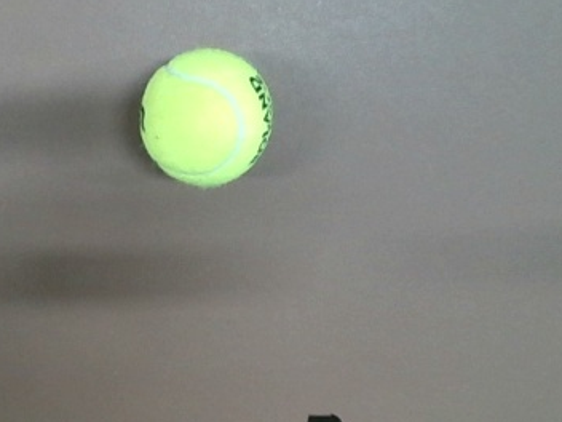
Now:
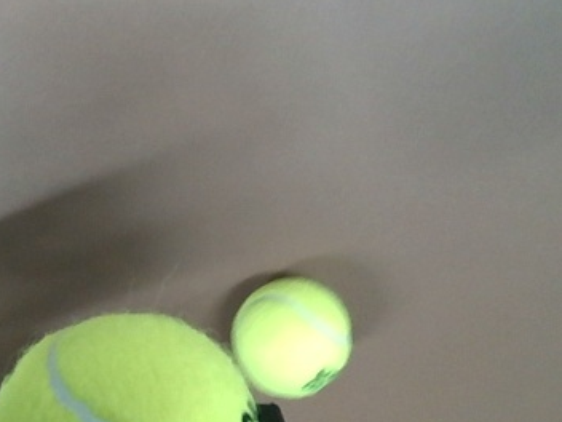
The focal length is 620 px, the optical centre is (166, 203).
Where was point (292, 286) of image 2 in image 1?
out of view
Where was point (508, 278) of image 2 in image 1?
[34, 419]
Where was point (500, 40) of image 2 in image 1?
[49, 194]
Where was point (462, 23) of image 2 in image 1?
[17, 167]
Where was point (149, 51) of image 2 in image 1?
out of view
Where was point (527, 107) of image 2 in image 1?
[67, 262]
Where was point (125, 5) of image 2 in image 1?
out of view
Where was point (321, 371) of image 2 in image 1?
out of view
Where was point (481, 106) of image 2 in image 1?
[26, 248]
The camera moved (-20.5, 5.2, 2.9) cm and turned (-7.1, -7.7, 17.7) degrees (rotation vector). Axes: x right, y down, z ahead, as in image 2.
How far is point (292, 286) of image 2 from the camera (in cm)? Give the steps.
Match in image 1: out of view, so can't triangulate
Estimated depth ≈ 36.3 cm
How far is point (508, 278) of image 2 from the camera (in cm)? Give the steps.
Match in image 1: (34, 419)
Lens distortion: small
Corrected for the turn = (34, 419) rotated by (7.1, 7.7, -17.7) degrees = (178, 351)
Disparity in x = 178 - 508 = -330 px
Pixels from centre = 178 - 166 = 12 px
Depth = (focal length · move right - pixels from centre · move ahead) / disparity = (620 · (-20.5) - 12 · 2.9) / (-330) = (-12710 - 34.8) / (-330) = -12744.8 / (-330) = 38.6 cm
